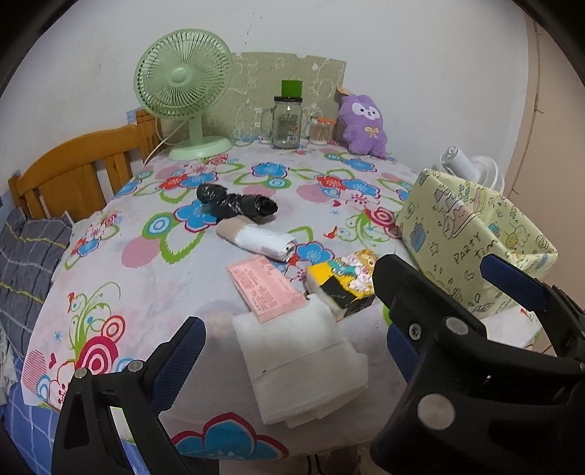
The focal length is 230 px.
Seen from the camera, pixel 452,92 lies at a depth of 54.8 cm.
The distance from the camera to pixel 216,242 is 25.0 cm.
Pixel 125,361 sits 13.2 cm from the camera.
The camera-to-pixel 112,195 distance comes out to 60.9 cm.
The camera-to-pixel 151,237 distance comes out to 24.9 cm.
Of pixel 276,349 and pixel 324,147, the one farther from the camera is pixel 324,147.
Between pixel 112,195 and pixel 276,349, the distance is 86.3 cm.
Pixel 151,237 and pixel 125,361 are 16.7 cm apart.
